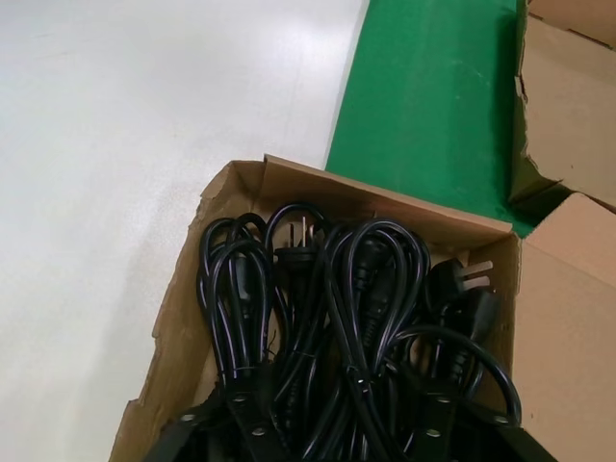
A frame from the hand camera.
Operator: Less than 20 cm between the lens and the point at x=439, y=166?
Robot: No
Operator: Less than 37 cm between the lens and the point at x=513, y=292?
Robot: Yes
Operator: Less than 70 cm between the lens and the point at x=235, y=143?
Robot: Yes
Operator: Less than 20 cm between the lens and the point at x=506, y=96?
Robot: No
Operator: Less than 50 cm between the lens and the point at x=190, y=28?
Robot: Yes
